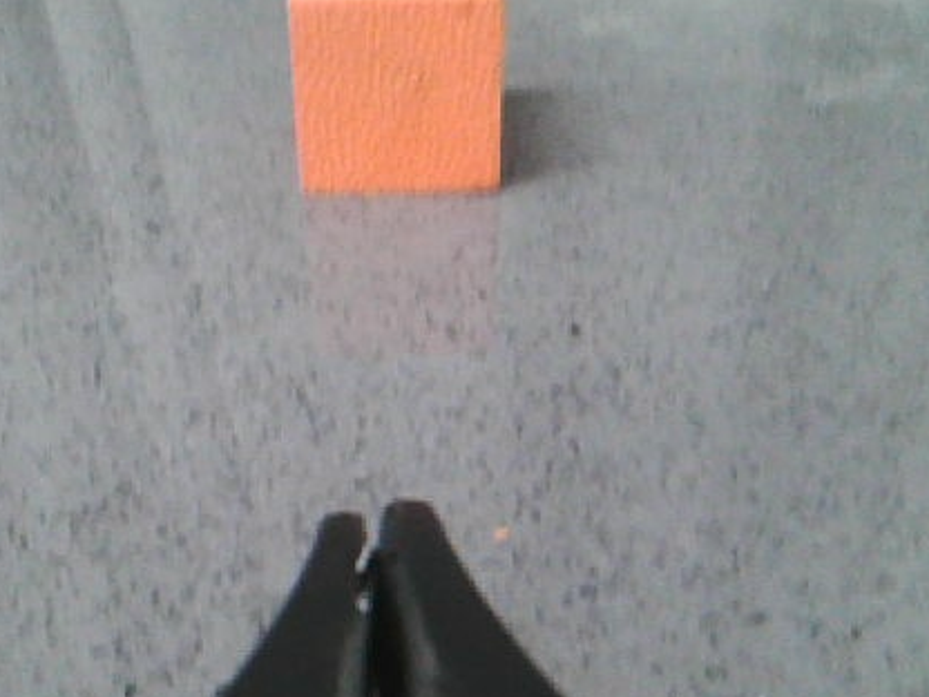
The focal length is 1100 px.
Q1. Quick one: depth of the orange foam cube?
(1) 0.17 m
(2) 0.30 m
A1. 2

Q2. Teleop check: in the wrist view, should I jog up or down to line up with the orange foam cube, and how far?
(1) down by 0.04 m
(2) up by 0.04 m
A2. 2

